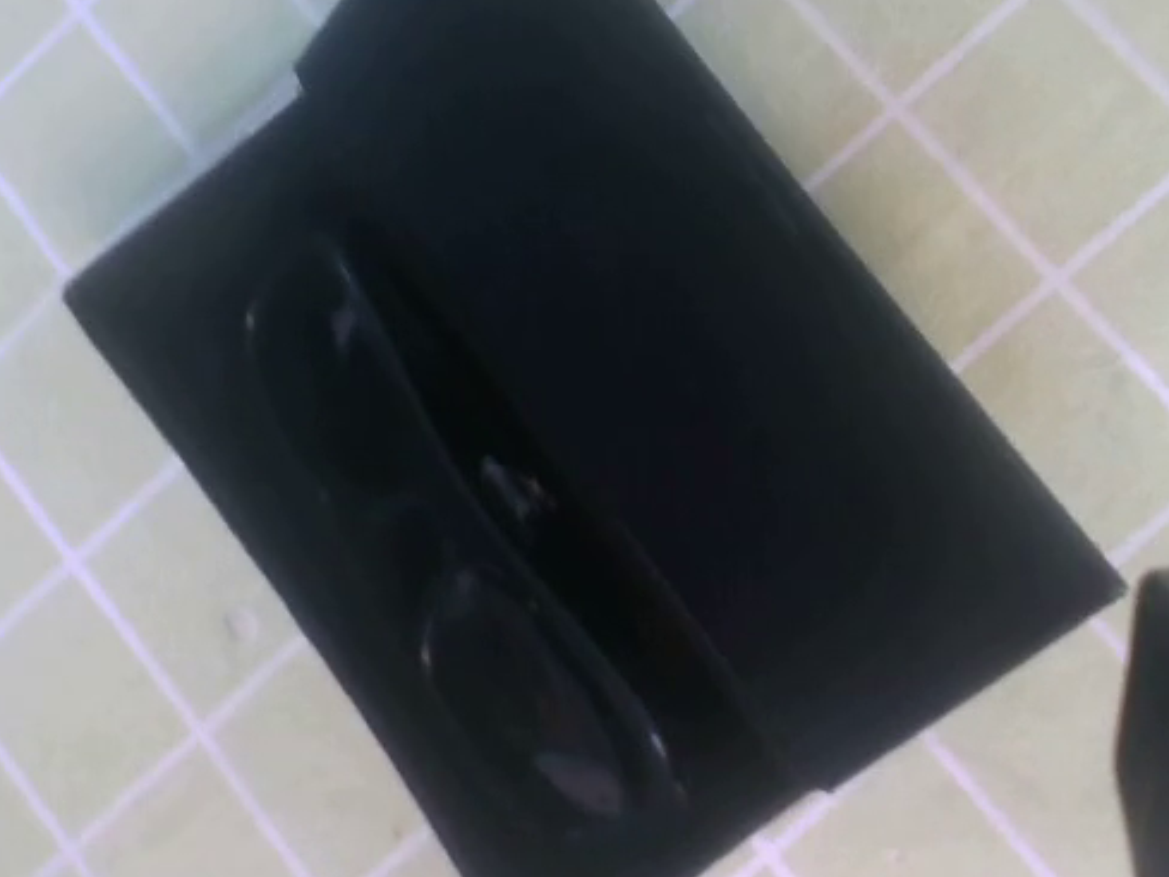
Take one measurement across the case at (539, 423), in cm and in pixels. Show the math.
True size ≈ 16.1 cm
Edge pixels: (286, 108), (832, 788)
Size in the image = sqrt((832 - 286)^2 + (788 - 108)^2) = 872 px
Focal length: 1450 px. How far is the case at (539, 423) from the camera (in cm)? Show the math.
Depth = focal length * true size / size in the image = 1450 * 16.1 / 872 = 26.8 cm
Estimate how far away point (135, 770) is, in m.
0.31
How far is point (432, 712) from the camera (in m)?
0.27
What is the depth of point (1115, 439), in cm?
28.7
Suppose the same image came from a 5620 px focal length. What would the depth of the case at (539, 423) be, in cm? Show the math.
Depth = focal length * true size / size in the image = 5620 * 16.1 / 872 = 103.8 cm
